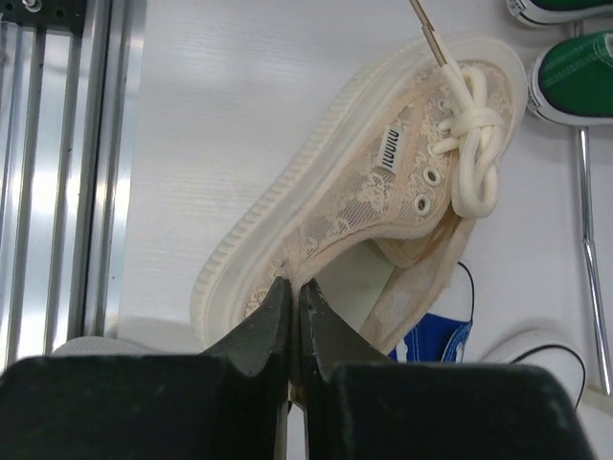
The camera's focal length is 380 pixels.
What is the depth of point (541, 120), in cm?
35.3
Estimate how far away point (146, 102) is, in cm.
32.8
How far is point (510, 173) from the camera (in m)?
0.352
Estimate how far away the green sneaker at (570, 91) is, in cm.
29.2
